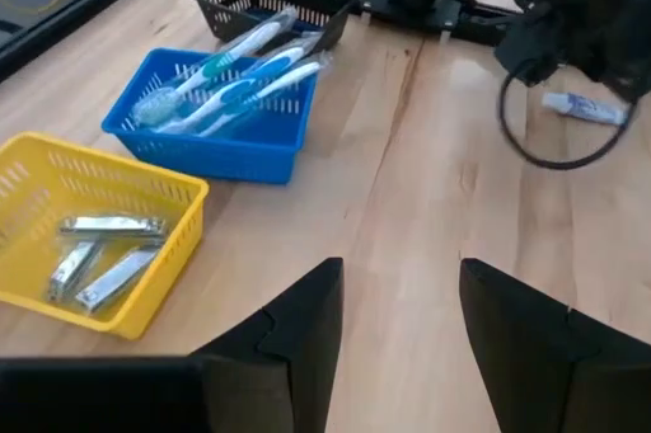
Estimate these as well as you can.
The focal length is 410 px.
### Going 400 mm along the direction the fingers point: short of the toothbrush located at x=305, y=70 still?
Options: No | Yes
No

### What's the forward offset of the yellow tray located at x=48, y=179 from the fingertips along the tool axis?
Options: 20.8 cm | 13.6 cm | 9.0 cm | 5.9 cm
20.8 cm

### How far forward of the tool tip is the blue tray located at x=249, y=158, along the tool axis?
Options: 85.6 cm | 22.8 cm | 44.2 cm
22.8 cm

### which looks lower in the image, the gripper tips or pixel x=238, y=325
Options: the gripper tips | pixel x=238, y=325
pixel x=238, y=325

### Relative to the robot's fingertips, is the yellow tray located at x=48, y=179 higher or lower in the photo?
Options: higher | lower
higher

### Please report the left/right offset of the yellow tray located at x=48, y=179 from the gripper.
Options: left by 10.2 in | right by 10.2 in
left by 10.2 in

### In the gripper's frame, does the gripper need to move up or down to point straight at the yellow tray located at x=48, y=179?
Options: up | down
down

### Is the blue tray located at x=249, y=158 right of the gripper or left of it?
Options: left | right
left

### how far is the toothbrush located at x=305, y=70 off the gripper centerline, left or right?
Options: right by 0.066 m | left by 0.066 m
left by 0.066 m

